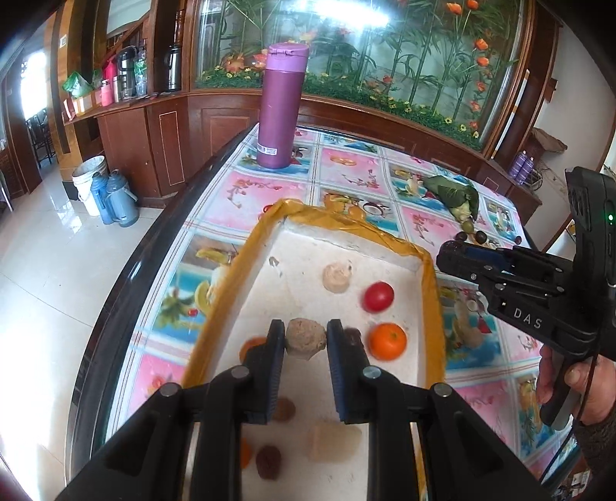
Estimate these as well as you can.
Hey, how wide's the small red tomato near 379,295? -> 0.034 metres
Work out whether the small orange near 388,338 or the small red tomato near 379,295 is the more distant one. -> the small red tomato
distance from the small orange near 388,338 to the small red tomato near 379,295? -> 0.045 metres
